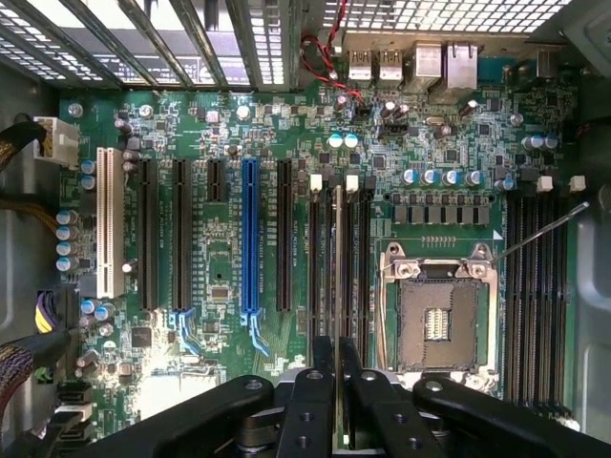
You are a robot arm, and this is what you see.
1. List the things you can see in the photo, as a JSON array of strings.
["green motherboard", "processor socket", "memory slots", "blue expansion slot", "black expansion slots", "white expansion slot", "capacitors", "red wire", "cable bundles", "metal case", "black gripper"]
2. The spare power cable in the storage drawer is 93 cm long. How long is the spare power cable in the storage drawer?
93 cm
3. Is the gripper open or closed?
Closed or nearly closed
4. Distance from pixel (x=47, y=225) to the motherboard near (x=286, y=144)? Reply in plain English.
The 3D distance between the motherboard near (x=286, y=144) and pixel (x=47, y=225) comes to 6 inches.
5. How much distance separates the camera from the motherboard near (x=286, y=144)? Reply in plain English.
The camera sees the motherboard near (x=286, y=144) at a depth of 9 inches.
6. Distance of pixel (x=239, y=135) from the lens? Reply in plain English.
Measured from the camera, pixel (x=239, y=135) is 9 inches away.
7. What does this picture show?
A black robot gripper is over a green computer circuit board with slots, a processor socket and other parts, mounted inside a metal case.
